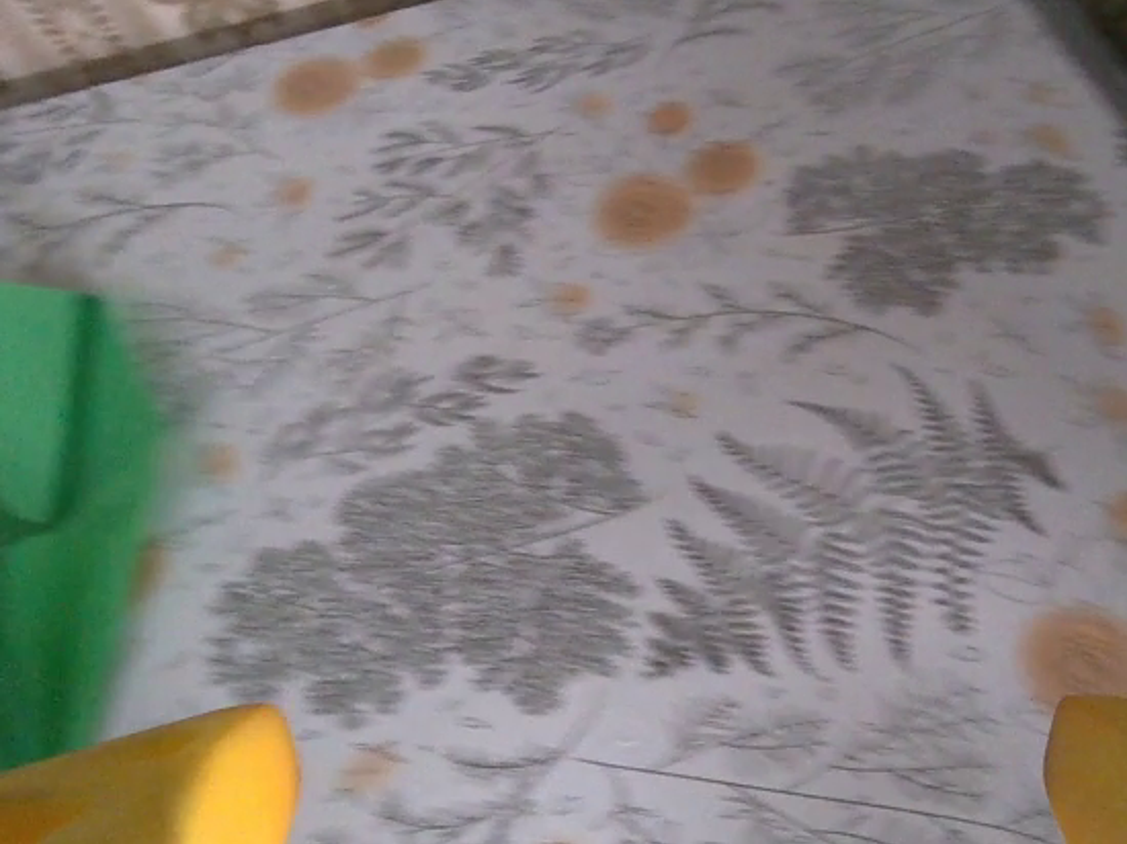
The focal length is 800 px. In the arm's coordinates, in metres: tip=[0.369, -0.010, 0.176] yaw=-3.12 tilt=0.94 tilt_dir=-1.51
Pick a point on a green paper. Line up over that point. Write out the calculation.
Green paper: pixel (78, 423)
Spot straight below the gripper: (700, 820)
Offset right in the picture ≈ -0.230 m
Offset up in the picture ≈ 0.138 m
Picture right, in the arm's axes = (cos(yaw), sin(yaw)) = (cos(-3.12), sin(-3.12)) = (-1.000, -0.022)
Picture up, in the arm's axes = (-sin(yaw), cos(yaw)) = (0.022, -1.000)
Move = offset right * picture right + offset up * picture up = -0.230 * (-1.000, -0.022) + 0.138 * (0.022, -1.000) = (0.233, -0.133) m
New position = tip + move = (0.369, -0.010) + (0.233, -0.133) = (0.602, -0.143) m
Length of the move = sqrt(0.233^2 + (-0.133)^2) = 0.268 m
Lined up already (within 0.02 m)? 0.268 >= 0.02, so no
